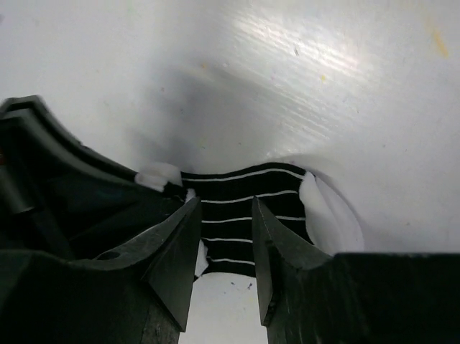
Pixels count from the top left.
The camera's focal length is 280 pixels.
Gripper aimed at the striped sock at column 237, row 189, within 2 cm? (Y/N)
N.
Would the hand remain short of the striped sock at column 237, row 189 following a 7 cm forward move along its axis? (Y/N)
N.
